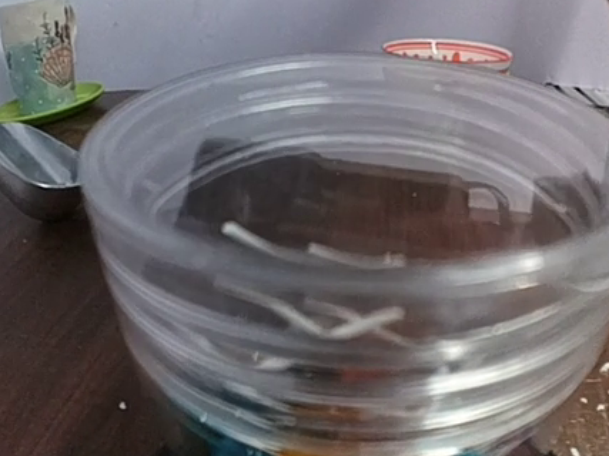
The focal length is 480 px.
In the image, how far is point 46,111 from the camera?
499 mm

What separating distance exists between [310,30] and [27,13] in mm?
343

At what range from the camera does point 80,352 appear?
189mm

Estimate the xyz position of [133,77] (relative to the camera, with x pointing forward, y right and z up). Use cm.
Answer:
(63.8, -24.9, 21.2)

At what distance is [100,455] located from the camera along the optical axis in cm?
14.5

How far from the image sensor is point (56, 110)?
480mm

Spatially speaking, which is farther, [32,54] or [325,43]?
[325,43]

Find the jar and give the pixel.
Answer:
[365, 278]

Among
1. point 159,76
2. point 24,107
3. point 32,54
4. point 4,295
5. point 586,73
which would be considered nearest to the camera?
point 4,295

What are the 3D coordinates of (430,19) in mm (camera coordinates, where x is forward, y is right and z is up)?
(537, 151, 257)

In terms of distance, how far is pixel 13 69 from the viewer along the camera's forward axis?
47.0cm

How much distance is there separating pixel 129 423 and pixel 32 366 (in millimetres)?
60

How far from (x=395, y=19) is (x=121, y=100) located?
1.161 ft

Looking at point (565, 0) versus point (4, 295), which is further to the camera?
point (565, 0)

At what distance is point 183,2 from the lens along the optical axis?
22.78 inches

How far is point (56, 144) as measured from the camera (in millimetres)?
303

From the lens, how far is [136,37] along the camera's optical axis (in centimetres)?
61.2

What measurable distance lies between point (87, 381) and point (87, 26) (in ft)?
2.013

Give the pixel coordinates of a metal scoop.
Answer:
[23,164]
